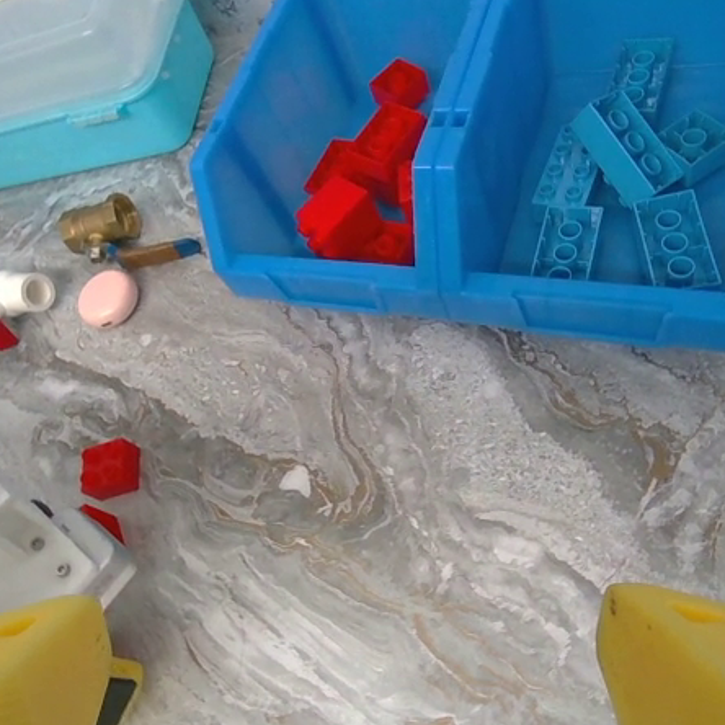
Q1. To retreat from the red lego @ (108, 462), should a gripper at the image's centre head right or left in the picture?
A1. Right

Q2. If the wrist camera were aimed at the red lego @ (108, 462), which way should it pan to aim at the light blue brick @ (678, 253), left or right?
A2. Right

Q3. Which side of the light blue brick @ (678, 253) would you tap to send it away from the middle of the picture, right or left?
A3. Left

Q4. Which half of the frame is the worse place to drop a tool that must not touch the bright blue plastic bin @ (551, 38), right or left?
A4. Right

